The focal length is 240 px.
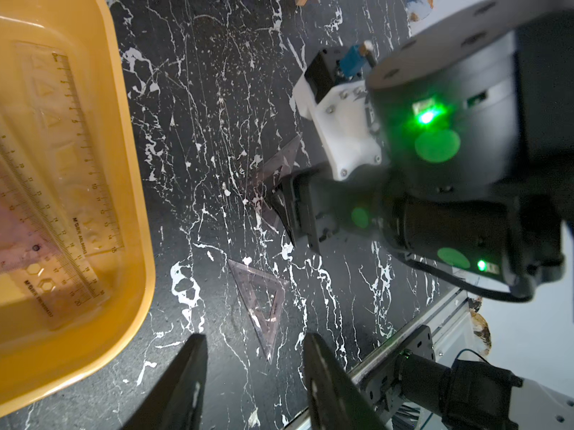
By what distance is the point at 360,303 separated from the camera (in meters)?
0.38

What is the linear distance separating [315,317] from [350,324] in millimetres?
71

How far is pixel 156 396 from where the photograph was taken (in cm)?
6.0

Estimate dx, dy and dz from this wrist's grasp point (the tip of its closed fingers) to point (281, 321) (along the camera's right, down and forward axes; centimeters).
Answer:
(0.4, 6.8, 19.0)

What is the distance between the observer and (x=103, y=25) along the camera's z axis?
0.449ft

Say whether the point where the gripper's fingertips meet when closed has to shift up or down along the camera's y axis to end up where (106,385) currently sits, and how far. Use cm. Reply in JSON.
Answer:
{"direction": "down", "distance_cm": 7.9}

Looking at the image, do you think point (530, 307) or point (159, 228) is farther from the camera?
point (530, 307)

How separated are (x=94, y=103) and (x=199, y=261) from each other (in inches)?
6.13

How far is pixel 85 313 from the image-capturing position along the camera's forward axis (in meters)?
0.17

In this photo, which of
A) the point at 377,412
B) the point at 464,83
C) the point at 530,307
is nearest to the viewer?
the point at 464,83

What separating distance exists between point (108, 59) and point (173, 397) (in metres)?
0.18

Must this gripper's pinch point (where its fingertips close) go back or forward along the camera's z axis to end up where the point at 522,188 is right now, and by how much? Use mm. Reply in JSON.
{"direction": "forward", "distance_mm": 25}

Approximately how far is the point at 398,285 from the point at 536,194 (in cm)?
35.1

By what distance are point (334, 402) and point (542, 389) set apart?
1.278 feet

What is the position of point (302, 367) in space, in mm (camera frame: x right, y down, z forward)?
(17, 174, 301)

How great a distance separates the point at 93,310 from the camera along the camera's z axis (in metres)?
0.17

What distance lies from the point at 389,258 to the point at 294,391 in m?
0.25

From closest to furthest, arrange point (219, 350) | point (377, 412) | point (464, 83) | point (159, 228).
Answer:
point (464, 83) < point (159, 228) < point (219, 350) < point (377, 412)

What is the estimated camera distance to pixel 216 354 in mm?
234

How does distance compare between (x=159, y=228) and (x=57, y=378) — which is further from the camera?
(x=159, y=228)

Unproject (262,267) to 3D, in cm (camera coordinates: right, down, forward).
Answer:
(-3.0, 5.6, 27.4)

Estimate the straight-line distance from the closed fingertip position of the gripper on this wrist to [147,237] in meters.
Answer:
0.10

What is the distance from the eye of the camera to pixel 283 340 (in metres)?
0.28

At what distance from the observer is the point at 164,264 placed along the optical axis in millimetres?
209

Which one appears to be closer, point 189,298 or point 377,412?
point 189,298

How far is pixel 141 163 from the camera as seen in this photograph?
0.662ft

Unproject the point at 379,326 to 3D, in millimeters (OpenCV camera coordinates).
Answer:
(140, 164, 401)
